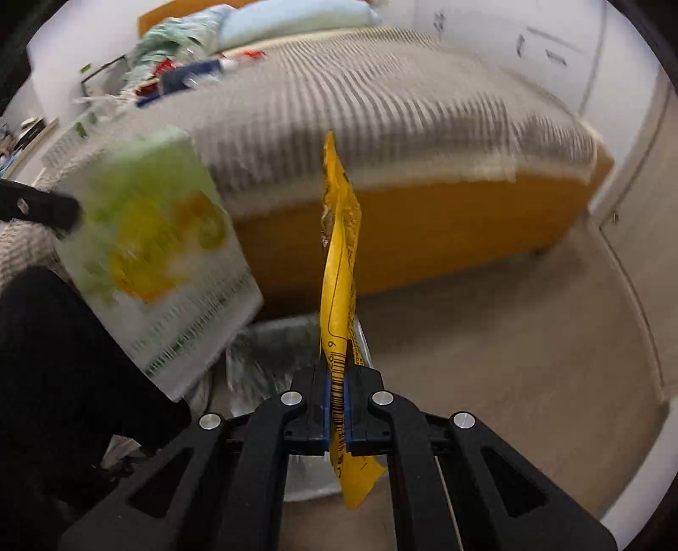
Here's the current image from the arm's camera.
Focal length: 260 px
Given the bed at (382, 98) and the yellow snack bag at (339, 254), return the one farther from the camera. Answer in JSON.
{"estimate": "bed"}
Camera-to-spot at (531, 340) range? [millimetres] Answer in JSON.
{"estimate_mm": 499}
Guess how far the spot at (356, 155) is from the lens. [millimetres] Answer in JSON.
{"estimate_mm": 243}
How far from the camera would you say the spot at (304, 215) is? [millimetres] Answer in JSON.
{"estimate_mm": 291}
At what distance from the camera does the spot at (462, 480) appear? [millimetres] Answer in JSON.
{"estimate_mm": 47}
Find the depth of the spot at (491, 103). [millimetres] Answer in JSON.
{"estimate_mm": 249}
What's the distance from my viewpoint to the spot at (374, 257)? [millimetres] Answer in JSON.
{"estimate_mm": 408}
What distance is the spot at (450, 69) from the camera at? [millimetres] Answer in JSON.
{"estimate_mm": 369}
